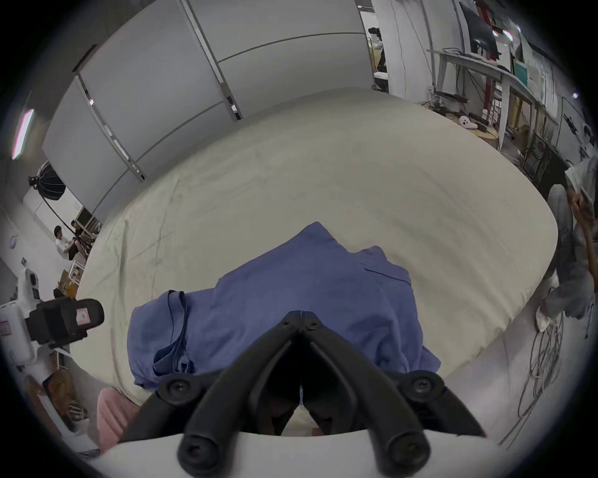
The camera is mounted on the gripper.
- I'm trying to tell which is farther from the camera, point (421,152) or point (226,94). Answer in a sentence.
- It would be point (226,94).
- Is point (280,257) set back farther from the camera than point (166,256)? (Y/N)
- N
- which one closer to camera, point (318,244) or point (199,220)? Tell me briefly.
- Should be point (318,244).
